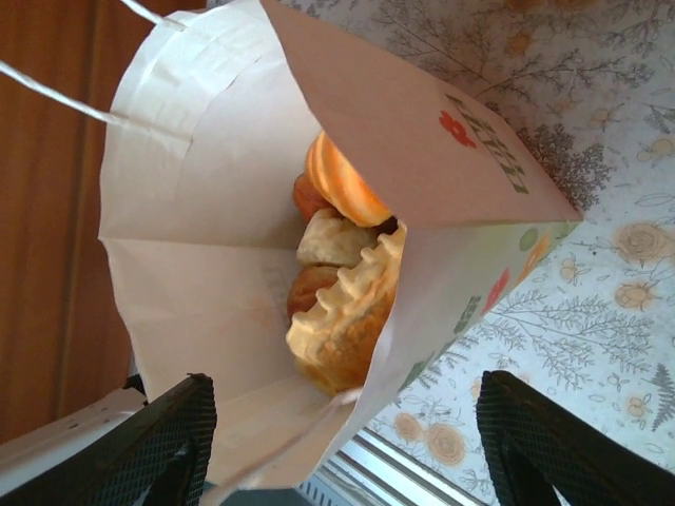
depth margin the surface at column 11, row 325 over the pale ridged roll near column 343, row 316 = 0.37 meters
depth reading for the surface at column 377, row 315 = 0.21 meters
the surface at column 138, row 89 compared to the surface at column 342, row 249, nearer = the surface at column 138, row 89
